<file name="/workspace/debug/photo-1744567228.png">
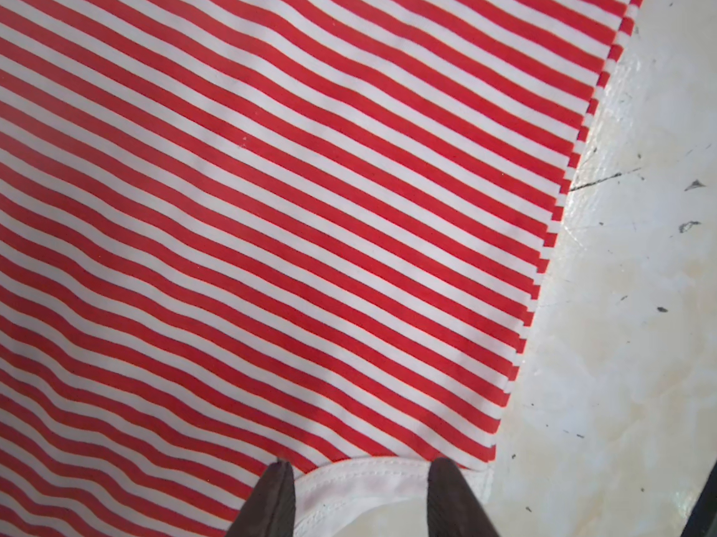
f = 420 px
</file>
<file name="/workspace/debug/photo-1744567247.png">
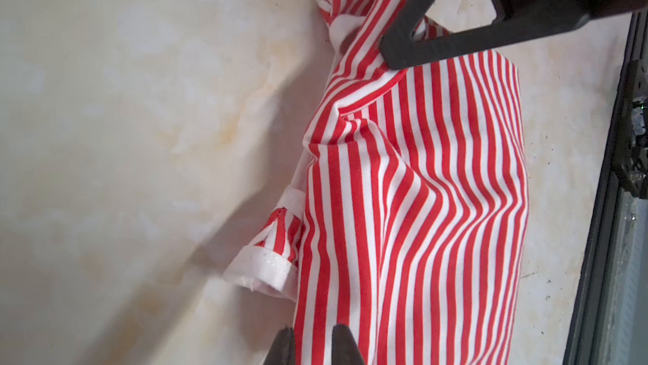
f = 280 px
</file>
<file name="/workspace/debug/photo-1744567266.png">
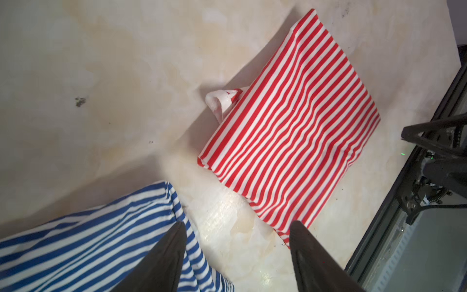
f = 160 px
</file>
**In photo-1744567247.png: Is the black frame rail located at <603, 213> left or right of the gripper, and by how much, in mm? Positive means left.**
-364

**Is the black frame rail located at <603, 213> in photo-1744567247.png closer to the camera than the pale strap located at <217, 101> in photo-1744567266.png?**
No

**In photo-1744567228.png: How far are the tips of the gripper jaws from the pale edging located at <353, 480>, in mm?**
76

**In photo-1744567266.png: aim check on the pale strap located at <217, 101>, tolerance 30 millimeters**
No

